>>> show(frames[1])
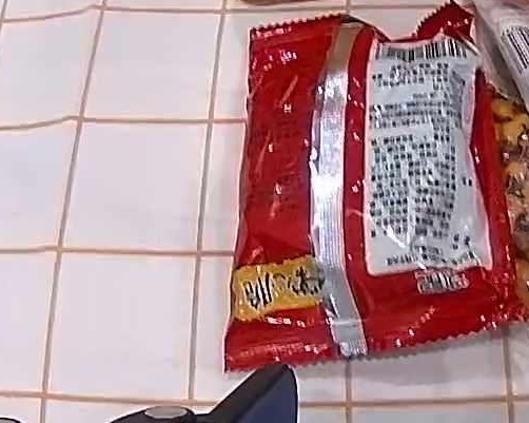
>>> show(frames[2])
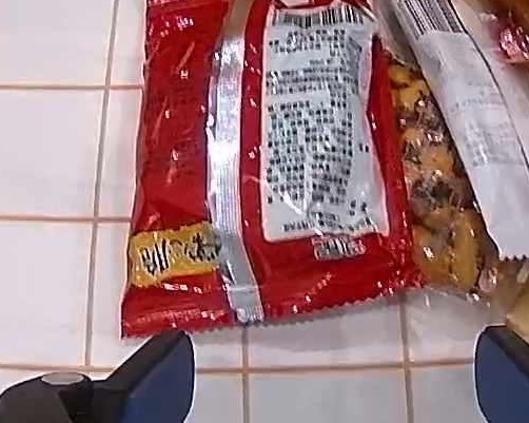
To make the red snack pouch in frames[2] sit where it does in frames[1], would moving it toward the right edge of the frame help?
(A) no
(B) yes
(B)
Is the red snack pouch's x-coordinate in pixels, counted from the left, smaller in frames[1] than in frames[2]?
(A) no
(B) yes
(A)
